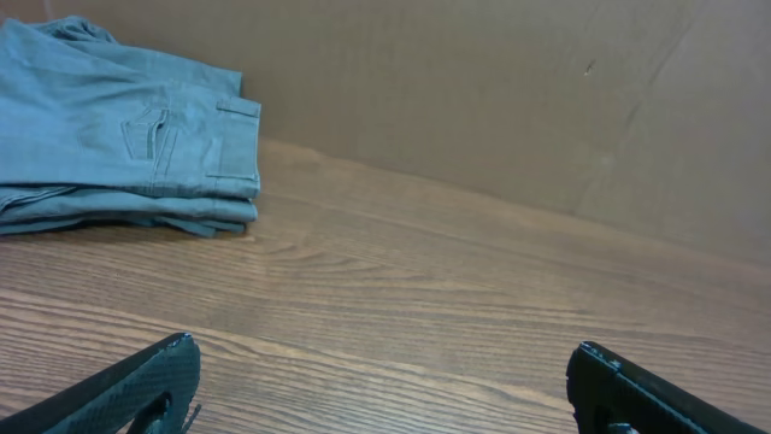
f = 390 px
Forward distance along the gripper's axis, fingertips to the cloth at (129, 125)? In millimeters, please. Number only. 312
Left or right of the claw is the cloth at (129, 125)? left
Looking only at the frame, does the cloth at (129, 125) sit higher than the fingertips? yes
